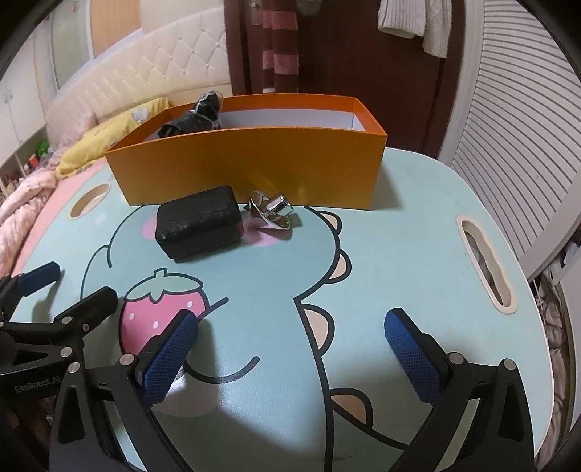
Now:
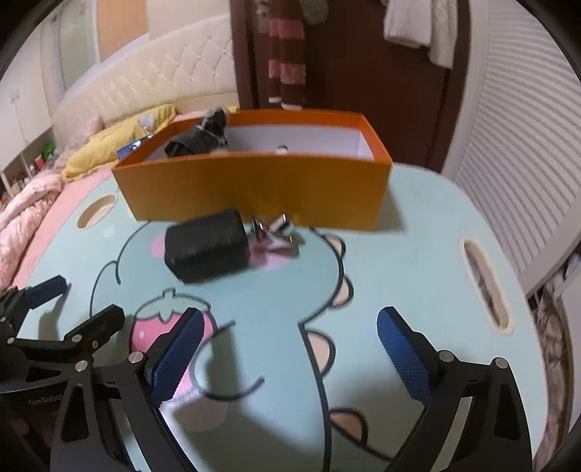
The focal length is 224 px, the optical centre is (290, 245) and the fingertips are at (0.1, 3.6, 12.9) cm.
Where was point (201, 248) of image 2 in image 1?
[192, 223]
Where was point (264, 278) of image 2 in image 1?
[257, 254]
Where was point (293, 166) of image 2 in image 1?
[286, 140]
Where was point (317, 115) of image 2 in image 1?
[311, 97]
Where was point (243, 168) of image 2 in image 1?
[236, 144]
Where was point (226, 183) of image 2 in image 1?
[219, 159]
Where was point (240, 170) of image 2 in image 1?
[233, 146]
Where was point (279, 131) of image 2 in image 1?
[272, 114]
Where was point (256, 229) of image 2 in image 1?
[251, 207]
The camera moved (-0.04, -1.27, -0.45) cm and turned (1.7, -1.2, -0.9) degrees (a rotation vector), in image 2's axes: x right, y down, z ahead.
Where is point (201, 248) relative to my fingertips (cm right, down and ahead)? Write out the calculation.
In image 1: (192, 223)
Lens distortion: too large to triangulate
Depth by eye ≈ 13.5 cm
Right of the camera ≈ -5.7 cm
Down from the camera ≈ 0.2 cm
Offset = (right, down, depth) - fingertips = (-5.7, 0.2, 13.5) - (0.1, 3.6, 12.9) = (-5.8, -3.4, 0.6) cm
If I closed now, would that point be between the fingertips? no
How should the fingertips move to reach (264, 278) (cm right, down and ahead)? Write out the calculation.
In image 1: (257, 254)
Lens distortion: small
Without the rotation = (257, 254) rotated by (-1.7, 1.2, 0.9) degrees = (262, 260)
Parallax in y = 260 - 278 = -18 px
Pixels from centre = 260 - 245 = 15 px
Depth = (focal length * move down - pixels from centre * move ahead) / parallax = (224 * (-1.27) - 15 * (-0.45)) / (-18) = (-284.48 - (-6.75)) / (-18) = -277.73 / (-18) = 15.4 cm
Right of the camera = (x - centre x) * depth / focal length = (264 - 290) * 15.4 / 224 = -1.8 cm
Down from the camera = (y - centre y) * depth / focal length = (278 - 245) * 15.4 / 224 = 2.3 cm
Offset = (right, down, depth) - fingertips = (-1.8, 2.3, 15.4) - (0.1, 3.6, 12.9) = (-1.9, -1.3, 2.5) cm
If I closed now, would that point be between the fingertips? no
